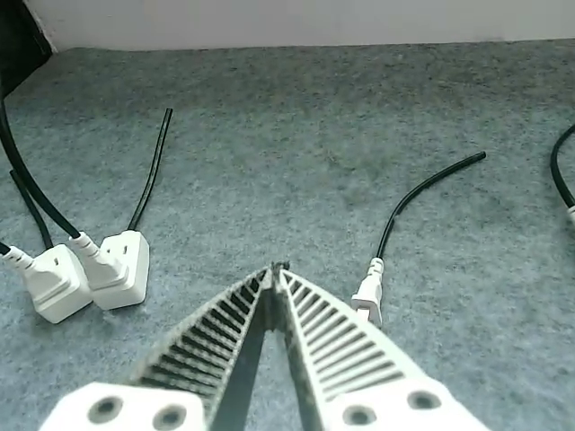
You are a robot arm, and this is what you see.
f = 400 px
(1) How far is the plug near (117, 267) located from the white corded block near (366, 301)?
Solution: 15 cm
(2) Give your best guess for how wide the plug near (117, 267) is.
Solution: 4 cm
